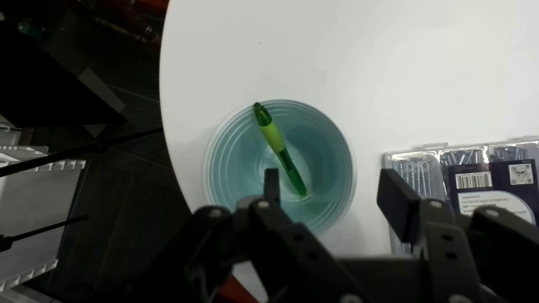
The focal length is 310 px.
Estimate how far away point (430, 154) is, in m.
0.28
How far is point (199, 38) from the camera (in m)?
0.32
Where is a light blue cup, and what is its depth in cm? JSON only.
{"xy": [240, 155], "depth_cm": 24.0}
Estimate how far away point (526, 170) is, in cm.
26.2
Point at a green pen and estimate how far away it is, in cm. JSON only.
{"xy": [268, 127], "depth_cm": 19.9}
